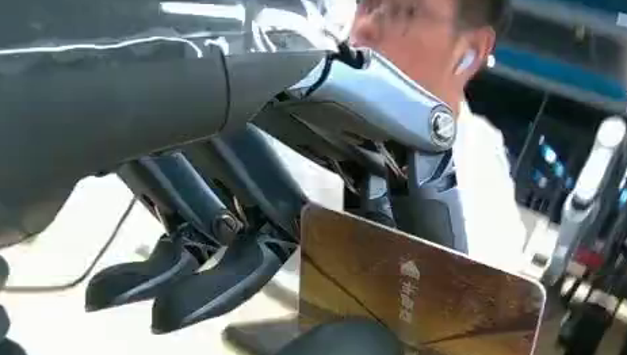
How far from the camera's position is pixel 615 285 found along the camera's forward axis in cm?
193.3

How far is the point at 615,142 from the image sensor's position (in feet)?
6.462

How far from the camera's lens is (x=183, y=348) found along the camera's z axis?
48.7 cm

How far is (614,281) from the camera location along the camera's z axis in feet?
6.349

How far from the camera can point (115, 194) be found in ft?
2.110
